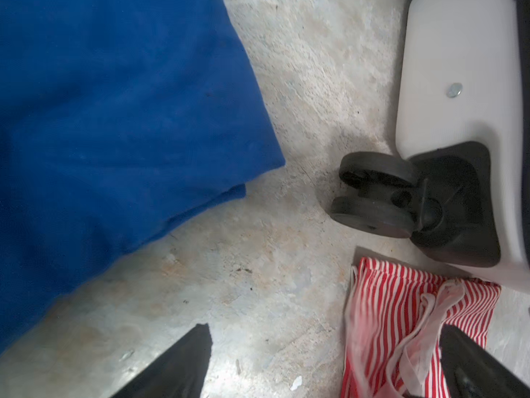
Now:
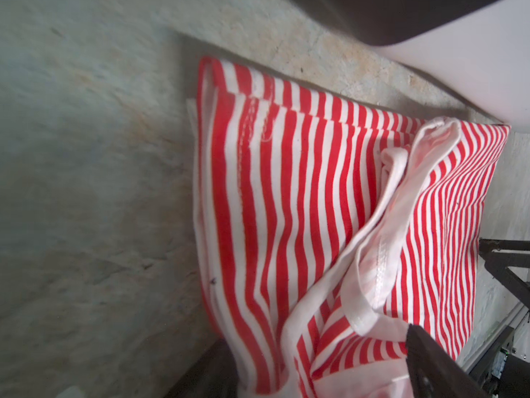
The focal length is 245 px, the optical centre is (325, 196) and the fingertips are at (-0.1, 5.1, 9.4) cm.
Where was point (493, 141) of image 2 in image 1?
[488, 296]
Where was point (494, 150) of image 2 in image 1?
[490, 301]
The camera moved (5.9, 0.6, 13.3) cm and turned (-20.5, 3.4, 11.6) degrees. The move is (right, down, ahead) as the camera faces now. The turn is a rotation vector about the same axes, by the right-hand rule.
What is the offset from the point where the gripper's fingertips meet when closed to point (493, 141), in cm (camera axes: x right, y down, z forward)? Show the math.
Same point in image 1: (488, 296)
Lens distortion: small, but non-square pixels can throw off triangulation
Depth by eye ≈ 20.8 cm
Right of the camera ≈ 14.3 cm
Down from the camera ≈ -4.4 cm
Offset = (right, down, depth) − fingertips = (14.3, -4.4, 20.8) − (-0.1, 5.1, 9.4) = (14.4, -9.5, 11.4) cm
Between the fingers? no
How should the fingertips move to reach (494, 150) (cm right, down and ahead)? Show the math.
Same point in image 1: (490, 301)
Lens distortion: small, but non-square pixels can throw off triangulation
Depth by eye ≈ 21.8 cm
Right of the camera ≈ 15.1 cm
Down from the camera ≈ -3.9 cm
Offset = (right, down, depth) − fingertips = (15.1, -3.9, 21.8) − (-0.1, 5.1, 9.4) = (15.2, -9.0, 12.4) cm
Between the fingers? no
